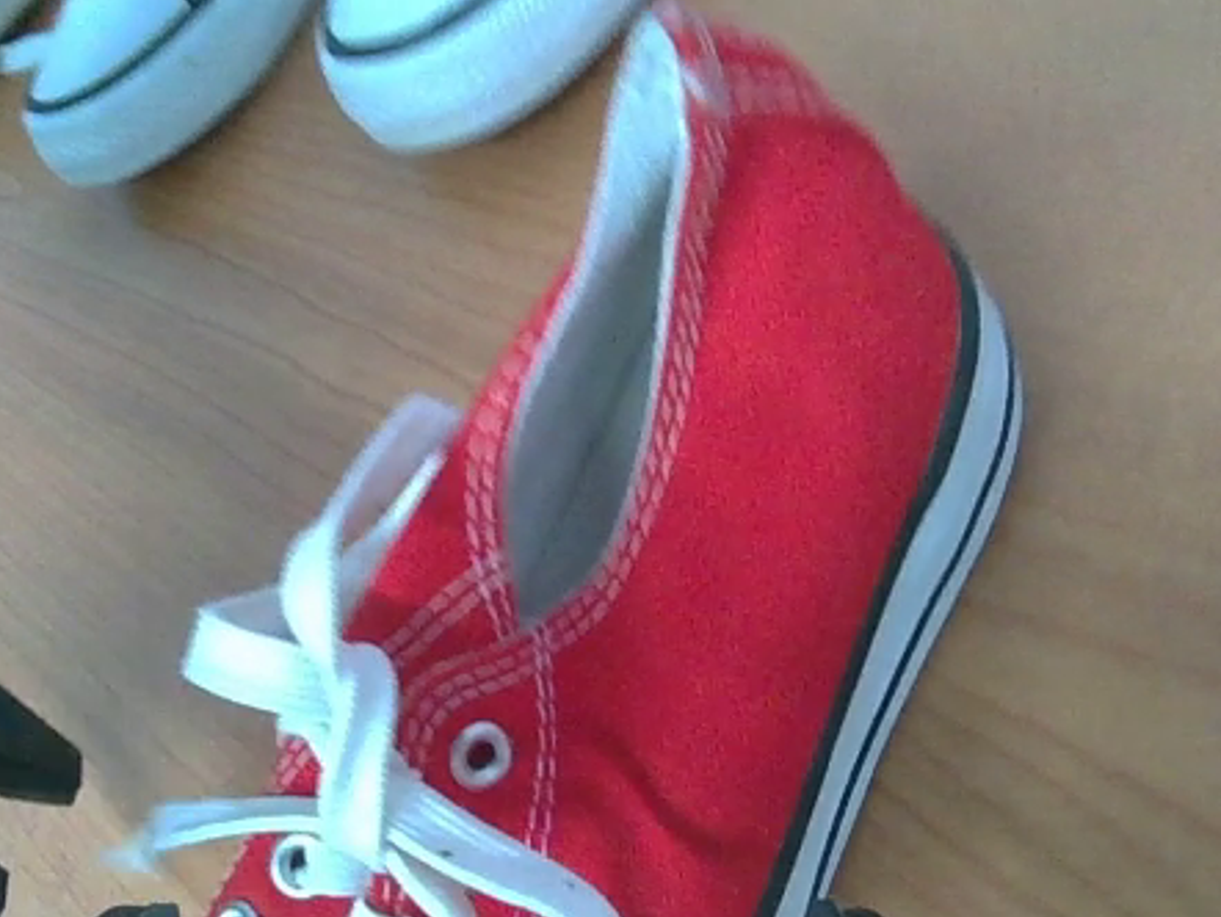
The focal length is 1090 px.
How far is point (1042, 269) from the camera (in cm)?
18.0
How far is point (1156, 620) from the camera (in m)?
0.154
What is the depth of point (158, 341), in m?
0.309
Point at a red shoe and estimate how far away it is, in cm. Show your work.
Pixel: (589, 689)
Edges: (283, 574), (859, 799)
Size in the image = sqrt((859 - 283)^2 + (799 - 574)^2) = 618 px
Physical size: about 8.9 cm
Depth = focal length * physical size / size in the image = 1090 * 8.9 / 618 = 15.7 cm
